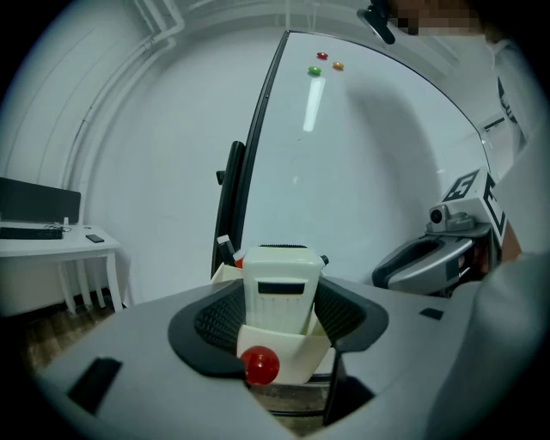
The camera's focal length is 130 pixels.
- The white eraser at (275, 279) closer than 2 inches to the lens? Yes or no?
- No.
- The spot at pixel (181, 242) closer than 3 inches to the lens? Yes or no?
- No.
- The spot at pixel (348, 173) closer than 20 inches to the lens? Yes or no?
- Yes.
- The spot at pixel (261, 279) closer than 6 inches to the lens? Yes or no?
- Yes.
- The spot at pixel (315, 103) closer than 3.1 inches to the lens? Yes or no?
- No.
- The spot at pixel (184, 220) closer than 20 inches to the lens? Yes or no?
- Yes.
